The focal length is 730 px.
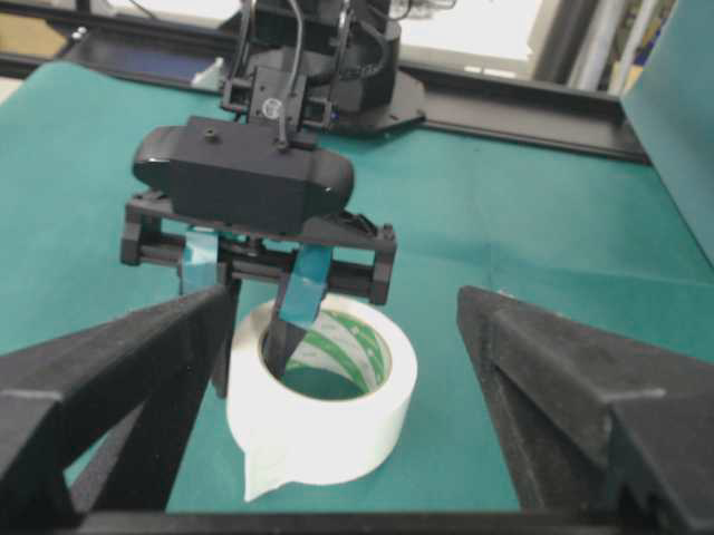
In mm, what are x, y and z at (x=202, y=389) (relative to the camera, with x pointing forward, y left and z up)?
(142, 29, -22)

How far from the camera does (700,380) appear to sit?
9.2 cm

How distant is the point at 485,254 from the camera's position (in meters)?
0.614

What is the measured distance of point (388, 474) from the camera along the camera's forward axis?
0.409 metres

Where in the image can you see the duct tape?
(325, 391)

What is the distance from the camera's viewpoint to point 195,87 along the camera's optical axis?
0.785 meters

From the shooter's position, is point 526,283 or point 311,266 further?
point 526,283

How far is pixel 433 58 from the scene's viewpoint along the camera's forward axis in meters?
1.316

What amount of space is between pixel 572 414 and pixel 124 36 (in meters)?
0.942

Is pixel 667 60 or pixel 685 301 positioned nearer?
pixel 685 301

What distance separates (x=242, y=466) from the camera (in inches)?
15.68

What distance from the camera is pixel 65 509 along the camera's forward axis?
86 mm

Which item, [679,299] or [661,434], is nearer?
[661,434]

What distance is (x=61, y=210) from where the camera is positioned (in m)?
0.565

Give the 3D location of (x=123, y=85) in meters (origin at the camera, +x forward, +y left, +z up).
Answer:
(0.771, 0.243, 0.205)

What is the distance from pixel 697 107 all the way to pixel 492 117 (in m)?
0.226

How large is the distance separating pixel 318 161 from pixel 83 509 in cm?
21.7

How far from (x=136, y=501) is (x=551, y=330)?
0.072 meters
